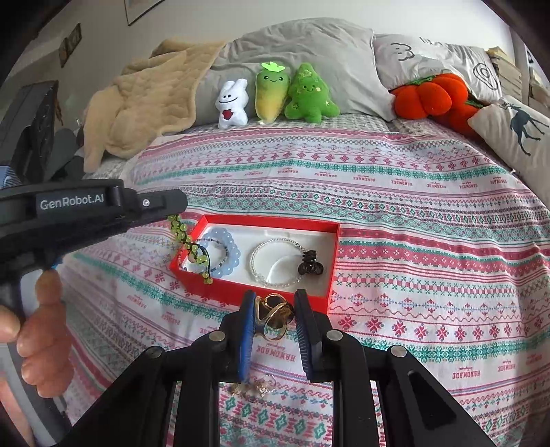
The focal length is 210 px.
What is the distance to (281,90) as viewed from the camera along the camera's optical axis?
0.53 metres

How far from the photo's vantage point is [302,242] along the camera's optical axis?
234 millimetres

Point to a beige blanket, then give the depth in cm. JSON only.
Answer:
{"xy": [144, 100], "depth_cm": 68.0}

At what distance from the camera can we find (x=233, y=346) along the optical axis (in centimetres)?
7.4

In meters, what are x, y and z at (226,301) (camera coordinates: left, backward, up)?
(0.058, -0.235, -0.068)

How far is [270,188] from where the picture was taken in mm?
345

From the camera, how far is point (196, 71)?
618mm

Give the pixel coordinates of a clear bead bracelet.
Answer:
[256, 265]

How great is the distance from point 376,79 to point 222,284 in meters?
0.83

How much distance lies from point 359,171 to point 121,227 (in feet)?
1.21

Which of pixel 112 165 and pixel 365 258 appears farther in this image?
pixel 112 165

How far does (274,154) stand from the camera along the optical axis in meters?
0.41

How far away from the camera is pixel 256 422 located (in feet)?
0.46

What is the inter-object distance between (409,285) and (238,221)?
221 mm

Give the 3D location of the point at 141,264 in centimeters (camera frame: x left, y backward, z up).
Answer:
(21.6, -28.8, -3.5)

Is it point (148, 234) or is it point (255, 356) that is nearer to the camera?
point (255, 356)

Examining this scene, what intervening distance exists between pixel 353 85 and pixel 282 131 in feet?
1.16

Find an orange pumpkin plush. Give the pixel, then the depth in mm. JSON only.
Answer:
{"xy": [430, 96], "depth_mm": 413}

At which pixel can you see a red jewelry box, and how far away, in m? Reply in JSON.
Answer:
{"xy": [272, 220], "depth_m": 0.246}

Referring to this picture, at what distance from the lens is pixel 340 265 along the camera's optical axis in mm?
251

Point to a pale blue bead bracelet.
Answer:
(225, 237)

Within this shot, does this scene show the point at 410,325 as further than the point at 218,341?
Yes

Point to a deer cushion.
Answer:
(516, 127)
